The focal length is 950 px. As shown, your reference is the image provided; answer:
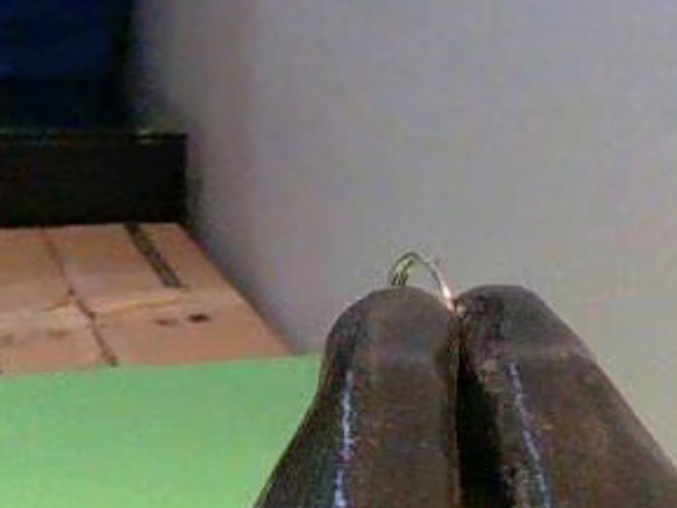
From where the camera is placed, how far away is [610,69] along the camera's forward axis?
0.519m

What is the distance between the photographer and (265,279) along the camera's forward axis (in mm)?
935

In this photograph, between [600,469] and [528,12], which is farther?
[528,12]

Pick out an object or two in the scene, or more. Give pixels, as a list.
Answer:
- small metal ring (420, 270)

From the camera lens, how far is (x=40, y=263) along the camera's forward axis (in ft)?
3.143

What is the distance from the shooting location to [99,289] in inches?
36.55

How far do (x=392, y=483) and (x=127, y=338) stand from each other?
82.3 cm

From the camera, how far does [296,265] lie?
0.880 m

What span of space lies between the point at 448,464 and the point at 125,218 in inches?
40.80

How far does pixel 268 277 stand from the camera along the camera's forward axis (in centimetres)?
93.0

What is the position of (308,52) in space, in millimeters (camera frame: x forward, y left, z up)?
(836, 26, 176)

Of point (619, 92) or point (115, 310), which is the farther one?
point (115, 310)

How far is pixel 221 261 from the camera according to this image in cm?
102.4

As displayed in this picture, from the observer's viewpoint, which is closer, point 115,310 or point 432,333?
point 432,333

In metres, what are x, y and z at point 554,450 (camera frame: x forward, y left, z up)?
(0.068, -0.016, -0.014)

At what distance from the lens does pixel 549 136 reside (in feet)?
1.855

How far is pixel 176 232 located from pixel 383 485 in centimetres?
101.9

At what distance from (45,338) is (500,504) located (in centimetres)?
82.4
